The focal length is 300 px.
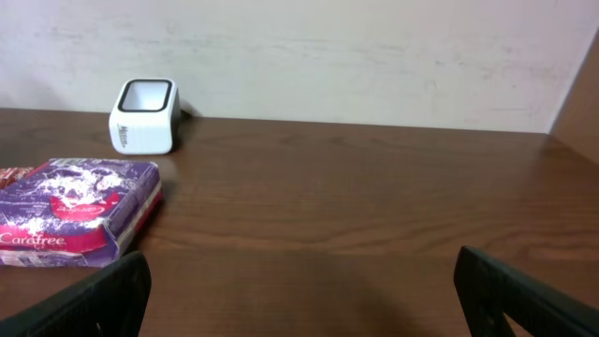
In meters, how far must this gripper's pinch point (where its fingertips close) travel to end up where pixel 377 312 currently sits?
0.207

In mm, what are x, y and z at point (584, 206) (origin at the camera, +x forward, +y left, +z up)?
(424, -405, -55)

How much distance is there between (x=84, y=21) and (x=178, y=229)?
42.2 cm

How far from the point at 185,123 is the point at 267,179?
9.76 inches

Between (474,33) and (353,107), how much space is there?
0.808 ft

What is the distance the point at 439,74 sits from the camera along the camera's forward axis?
0.572 m

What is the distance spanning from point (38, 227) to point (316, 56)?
463 millimetres

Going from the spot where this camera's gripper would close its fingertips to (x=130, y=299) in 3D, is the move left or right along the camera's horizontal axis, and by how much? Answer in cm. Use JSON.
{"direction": "left", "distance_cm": 4.5}

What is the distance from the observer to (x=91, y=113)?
595 millimetres

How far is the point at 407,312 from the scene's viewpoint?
26.8 cm

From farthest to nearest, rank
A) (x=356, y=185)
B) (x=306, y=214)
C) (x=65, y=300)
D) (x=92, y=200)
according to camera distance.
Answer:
(x=356, y=185), (x=306, y=214), (x=92, y=200), (x=65, y=300)

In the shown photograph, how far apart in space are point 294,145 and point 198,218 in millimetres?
227

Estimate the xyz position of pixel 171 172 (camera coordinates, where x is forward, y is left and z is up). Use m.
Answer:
(0.436, 0.180, -0.008)

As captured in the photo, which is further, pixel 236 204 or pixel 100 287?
pixel 236 204

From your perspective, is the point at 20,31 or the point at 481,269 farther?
the point at 20,31

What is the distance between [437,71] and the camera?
0.569 metres

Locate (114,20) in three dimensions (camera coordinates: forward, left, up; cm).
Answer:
(50.7, 30.7, 24.8)

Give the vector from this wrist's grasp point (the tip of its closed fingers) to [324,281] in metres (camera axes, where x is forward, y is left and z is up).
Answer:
(0.197, -0.027, -0.075)

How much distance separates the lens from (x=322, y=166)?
478mm

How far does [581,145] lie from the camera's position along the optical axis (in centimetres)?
57.2

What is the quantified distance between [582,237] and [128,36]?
2.387ft

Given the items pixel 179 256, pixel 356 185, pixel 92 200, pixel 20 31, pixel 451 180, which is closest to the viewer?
pixel 92 200

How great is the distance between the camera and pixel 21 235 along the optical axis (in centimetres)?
25.3

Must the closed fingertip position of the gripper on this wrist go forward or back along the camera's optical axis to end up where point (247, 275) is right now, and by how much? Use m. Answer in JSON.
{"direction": "forward", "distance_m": 0.198}

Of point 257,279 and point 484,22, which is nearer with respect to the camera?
point 257,279

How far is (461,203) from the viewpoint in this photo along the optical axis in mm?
413

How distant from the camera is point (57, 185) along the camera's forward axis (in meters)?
0.288
